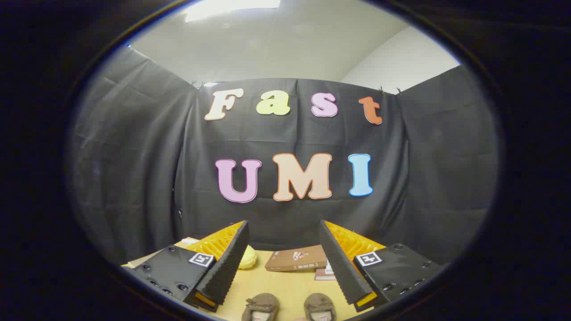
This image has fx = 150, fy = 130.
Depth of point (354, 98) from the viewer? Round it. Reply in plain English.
95cm.
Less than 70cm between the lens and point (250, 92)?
Nope.
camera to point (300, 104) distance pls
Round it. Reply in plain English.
Its depth is about 96cm.
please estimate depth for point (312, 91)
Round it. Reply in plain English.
Approximately 97cm.
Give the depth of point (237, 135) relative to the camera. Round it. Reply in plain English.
It's about 94cm away.
